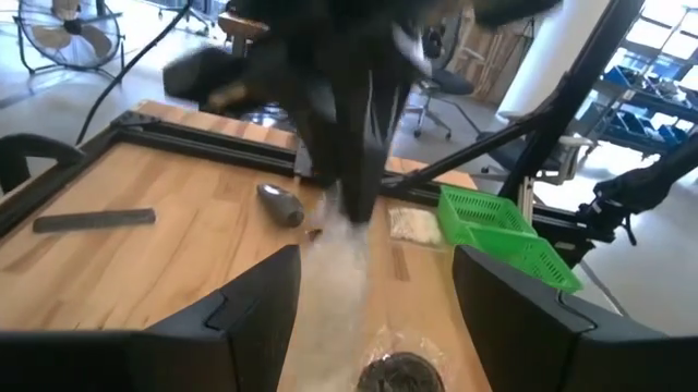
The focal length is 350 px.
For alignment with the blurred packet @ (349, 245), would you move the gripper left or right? left
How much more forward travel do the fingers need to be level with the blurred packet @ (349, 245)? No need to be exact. around 4 centimeters
